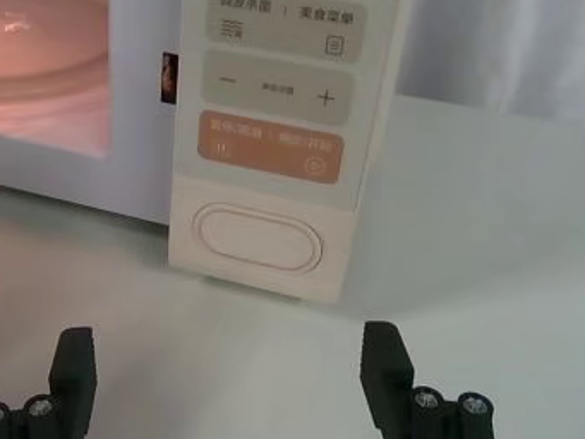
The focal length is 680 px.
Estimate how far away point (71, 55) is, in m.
0.440
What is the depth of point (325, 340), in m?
0.304
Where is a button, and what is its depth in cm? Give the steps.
Location: (249, 235)
Edge pixels: (192, 222), (321, 252)
Size in pixels = sqrt((321 - 192)^2 + (252 - 222)^2) = 132 px
Actual size ≈ 5.8 cm
Distance from the camera = focal length * actual size / size in pixels = 680 * 5.8 / 132 = 29.9 cm
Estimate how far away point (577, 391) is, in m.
0.289
